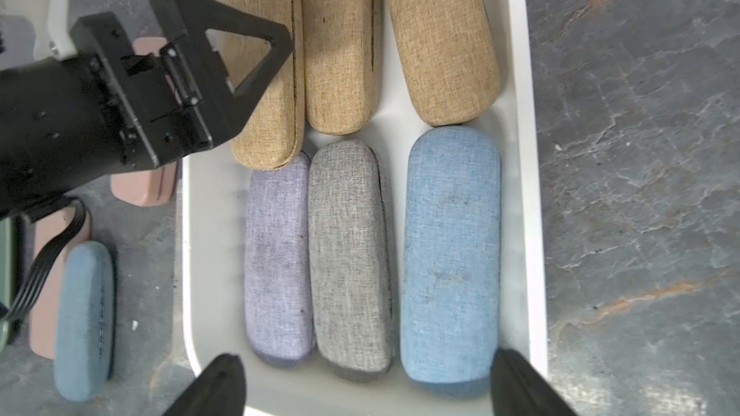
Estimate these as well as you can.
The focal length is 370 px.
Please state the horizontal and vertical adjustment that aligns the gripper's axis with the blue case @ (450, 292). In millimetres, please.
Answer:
right 49, then down 82
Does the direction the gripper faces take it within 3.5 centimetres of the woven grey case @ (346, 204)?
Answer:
No
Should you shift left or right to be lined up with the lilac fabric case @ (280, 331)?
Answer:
left
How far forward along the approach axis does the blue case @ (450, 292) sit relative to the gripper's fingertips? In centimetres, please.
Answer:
10.7
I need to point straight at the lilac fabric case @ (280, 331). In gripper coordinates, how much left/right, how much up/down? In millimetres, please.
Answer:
left 67, then down 143
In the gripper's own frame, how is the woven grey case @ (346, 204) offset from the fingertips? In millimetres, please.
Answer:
left 17, then down 54, then forward 155
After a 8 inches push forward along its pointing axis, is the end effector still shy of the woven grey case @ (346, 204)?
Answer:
No
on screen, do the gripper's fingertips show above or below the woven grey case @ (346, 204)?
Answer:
Below
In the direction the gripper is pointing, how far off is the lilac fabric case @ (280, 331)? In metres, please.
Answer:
0.131
